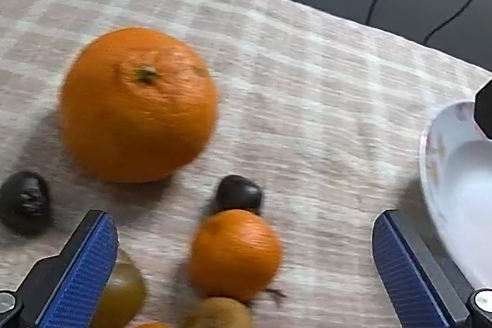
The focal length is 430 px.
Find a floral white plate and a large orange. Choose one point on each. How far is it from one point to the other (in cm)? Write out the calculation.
Floral white plate: pixel (482, 185), depth ≈ 24.8 cm
Large orange: pixel (139, 101), depth ≈ 16.5 cm
Difference across the image ≈ 20.7 cm
Depth difference = 24.8 − 16.5 = 8.3 cm
Distance = √(difference across the image² + depth difference²) = √(20.7² + 8.3²) = 22.3 cm
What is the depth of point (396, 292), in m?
0.092
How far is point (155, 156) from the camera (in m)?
0.170
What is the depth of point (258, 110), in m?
0.249
